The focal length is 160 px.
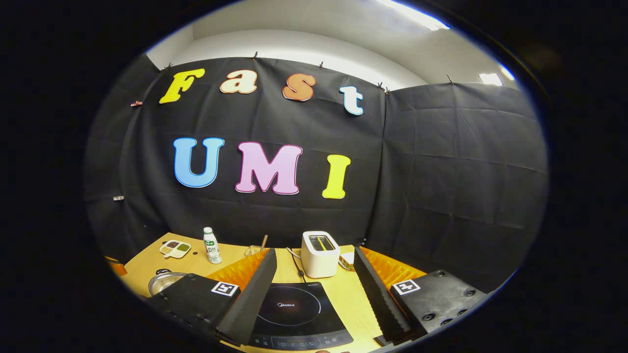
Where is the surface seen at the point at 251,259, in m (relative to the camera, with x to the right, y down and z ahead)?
(-0.054, 0.077, 0.111)

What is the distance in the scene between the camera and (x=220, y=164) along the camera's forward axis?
0.774 meters

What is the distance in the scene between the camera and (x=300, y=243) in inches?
37.68

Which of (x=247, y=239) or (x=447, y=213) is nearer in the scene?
(x=447, y=213)

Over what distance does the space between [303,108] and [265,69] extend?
0.460 meters

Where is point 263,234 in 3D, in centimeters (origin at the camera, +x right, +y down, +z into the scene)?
(-31.6, 37.8, 88.5)

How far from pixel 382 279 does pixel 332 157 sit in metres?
0.939

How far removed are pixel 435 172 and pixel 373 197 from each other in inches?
20.02

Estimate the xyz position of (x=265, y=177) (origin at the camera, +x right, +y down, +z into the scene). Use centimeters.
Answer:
(-27.9, -2.4, 86.4)

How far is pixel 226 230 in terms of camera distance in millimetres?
812

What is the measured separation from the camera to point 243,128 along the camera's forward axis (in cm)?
79.9

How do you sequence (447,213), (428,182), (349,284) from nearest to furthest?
(349,284) → (447,213) → (428,182)

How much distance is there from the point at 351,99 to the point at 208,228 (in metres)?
1.274

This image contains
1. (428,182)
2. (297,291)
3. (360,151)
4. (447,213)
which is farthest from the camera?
(360,151)

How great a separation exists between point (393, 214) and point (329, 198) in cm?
47.1

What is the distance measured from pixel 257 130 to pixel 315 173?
1.499ft

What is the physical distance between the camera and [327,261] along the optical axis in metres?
0.509

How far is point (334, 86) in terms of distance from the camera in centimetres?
96.8

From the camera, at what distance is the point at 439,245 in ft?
2.062

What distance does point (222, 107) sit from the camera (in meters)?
0.730

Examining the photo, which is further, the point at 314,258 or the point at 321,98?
the point at 321,98

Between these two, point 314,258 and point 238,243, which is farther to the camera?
point 238,243

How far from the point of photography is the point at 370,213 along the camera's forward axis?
3.651 ft
